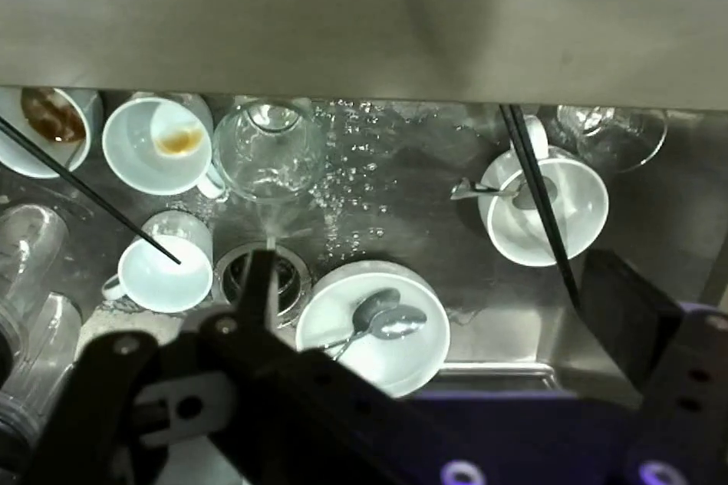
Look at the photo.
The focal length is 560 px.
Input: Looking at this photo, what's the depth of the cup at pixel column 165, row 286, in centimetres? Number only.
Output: 56.4
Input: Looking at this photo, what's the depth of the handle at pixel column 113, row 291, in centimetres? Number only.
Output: 59.8
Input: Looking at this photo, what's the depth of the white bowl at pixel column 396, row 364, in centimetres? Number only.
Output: 64.7
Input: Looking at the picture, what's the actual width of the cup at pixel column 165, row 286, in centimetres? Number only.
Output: 8.6
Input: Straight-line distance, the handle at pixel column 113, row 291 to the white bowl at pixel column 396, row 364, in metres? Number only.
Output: 0.323
